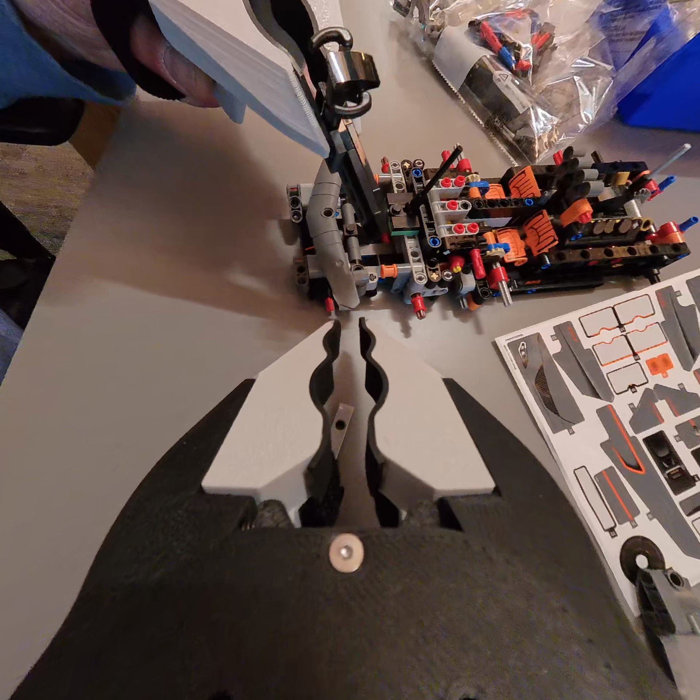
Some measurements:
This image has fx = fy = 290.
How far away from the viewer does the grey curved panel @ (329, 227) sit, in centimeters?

15.7 centimeters

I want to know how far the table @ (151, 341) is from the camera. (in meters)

0.166 meters

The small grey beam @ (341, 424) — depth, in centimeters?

15.9 centimeters

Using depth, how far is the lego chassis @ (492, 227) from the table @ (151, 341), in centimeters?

21.6 centimeters

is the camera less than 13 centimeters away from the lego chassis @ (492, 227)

no

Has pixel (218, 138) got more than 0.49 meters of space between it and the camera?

no

